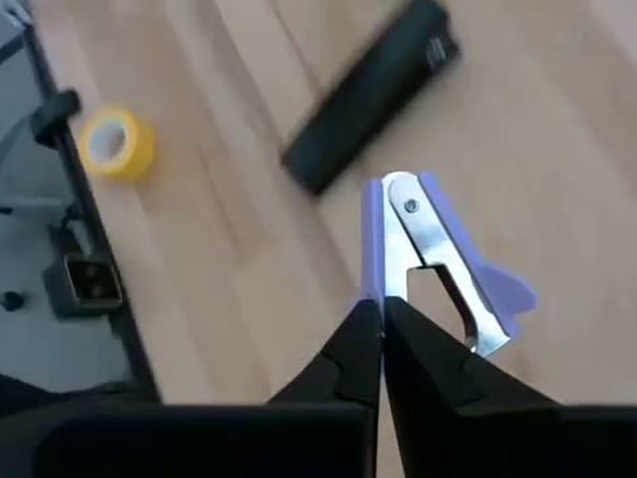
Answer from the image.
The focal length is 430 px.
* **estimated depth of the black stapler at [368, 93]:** 10.9 inches
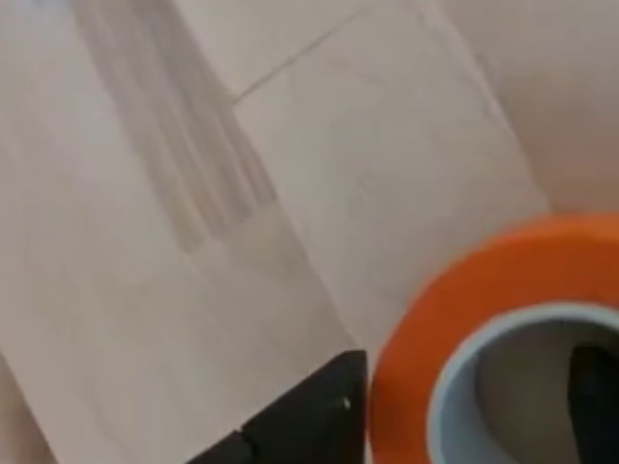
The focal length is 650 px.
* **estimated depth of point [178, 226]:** 4.7 inches
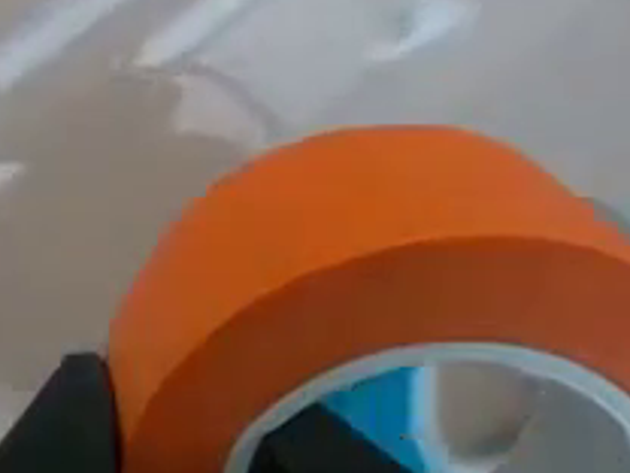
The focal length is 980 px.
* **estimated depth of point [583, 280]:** 3.5 inches
